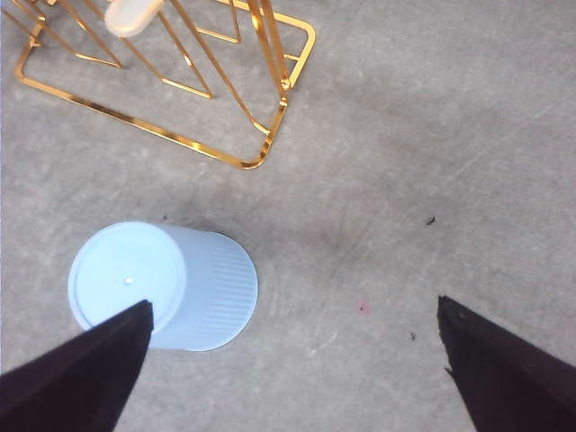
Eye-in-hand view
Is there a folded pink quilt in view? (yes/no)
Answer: No
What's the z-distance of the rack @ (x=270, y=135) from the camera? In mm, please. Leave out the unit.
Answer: 312
